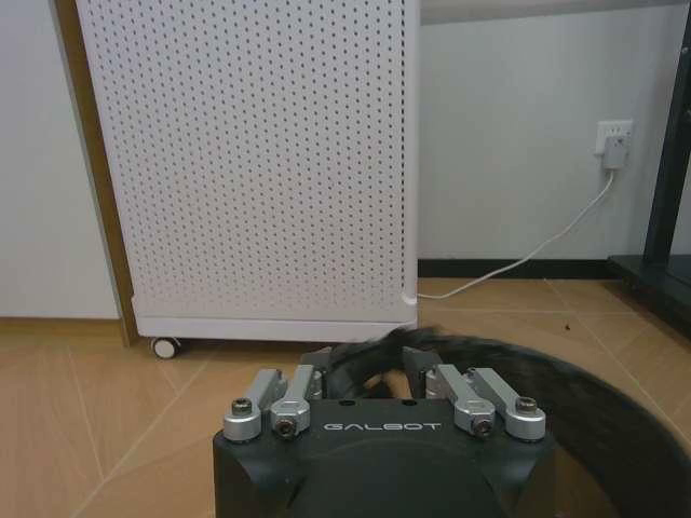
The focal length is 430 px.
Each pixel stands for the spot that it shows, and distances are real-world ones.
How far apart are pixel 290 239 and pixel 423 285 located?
584mm

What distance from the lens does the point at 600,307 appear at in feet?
3.456

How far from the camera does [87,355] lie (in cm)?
93.6

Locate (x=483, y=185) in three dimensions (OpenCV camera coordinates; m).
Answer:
(0.387, -0.232, 1.193)

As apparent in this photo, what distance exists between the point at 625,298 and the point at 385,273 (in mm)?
742

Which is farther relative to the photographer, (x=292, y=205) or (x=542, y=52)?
(x=542, y=52)

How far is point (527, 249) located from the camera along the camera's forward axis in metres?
1.232

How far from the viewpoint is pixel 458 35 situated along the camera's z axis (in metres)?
1.084

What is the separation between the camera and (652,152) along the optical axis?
1105mm

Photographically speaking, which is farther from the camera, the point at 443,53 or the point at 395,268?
the point at 443,53

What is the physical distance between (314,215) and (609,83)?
882 millimetres

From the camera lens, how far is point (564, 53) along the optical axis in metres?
1.064

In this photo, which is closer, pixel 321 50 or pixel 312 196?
pixel 321 50

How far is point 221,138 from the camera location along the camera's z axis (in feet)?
2.362

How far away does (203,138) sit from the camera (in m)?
0.724

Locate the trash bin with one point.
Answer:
(605, 416)

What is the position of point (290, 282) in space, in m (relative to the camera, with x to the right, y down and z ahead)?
(-0.100, 0.027, 0.785)

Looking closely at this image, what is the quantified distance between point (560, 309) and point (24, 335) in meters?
1.322
